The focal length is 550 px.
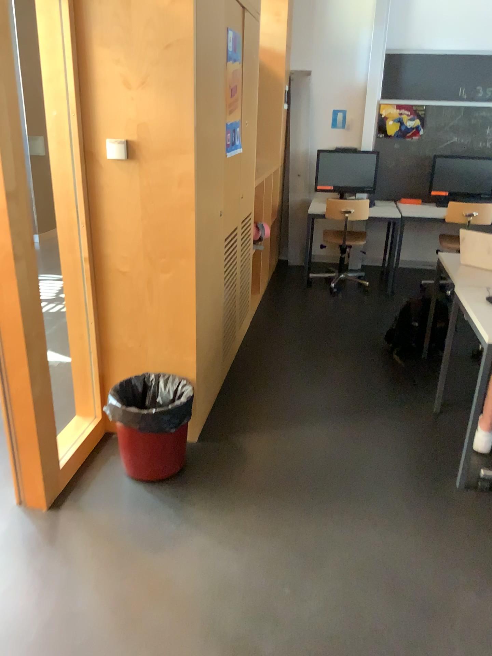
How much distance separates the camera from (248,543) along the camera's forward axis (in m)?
2.11

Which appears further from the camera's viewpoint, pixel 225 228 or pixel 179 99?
pixel 225 228

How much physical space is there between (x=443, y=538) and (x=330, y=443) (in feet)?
2.42

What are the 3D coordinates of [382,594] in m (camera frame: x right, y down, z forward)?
(0.48, 0.95, 1.89)

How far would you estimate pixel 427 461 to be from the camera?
265 cm

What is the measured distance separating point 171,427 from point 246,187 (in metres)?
1.91

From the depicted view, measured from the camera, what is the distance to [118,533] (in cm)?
213

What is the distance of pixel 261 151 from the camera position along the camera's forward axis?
13.3 feet

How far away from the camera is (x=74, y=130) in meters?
2.21

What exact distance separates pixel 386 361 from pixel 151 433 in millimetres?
2024

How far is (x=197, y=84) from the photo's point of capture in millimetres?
2322

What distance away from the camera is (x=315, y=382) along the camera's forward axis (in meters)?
3.42

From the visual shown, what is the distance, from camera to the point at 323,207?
16.0 ft

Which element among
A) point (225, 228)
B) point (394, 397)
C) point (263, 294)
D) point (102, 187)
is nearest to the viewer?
point (102, 187)

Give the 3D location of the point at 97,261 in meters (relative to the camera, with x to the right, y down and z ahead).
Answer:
(-0.65, -0.26, 2.42)

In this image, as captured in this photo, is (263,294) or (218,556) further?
(263,294)

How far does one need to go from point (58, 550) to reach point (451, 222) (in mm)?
4028

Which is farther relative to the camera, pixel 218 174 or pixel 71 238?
pixel 218 174

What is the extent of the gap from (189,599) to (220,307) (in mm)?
1541

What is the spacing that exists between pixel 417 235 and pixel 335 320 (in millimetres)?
1215

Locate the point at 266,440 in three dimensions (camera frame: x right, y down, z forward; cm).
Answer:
(11, 61, 277)

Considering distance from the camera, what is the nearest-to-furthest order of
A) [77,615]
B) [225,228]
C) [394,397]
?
[77,615], [225,228], [394,397]

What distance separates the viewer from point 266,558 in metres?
2.04
